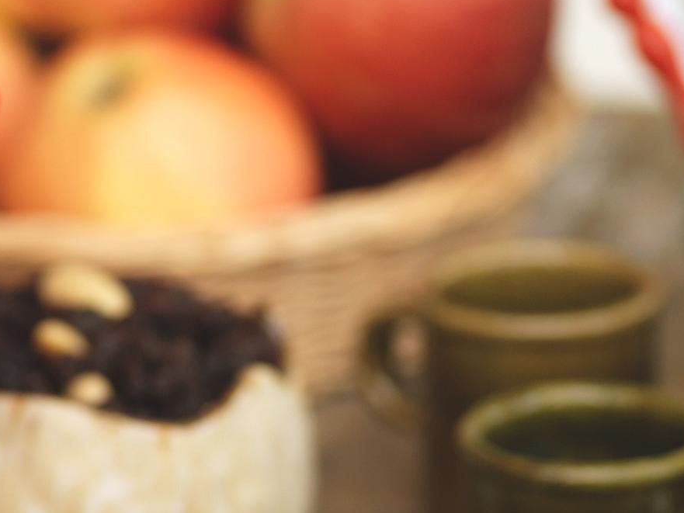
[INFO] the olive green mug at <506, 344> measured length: 6 cm
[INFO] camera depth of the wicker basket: 77 cm
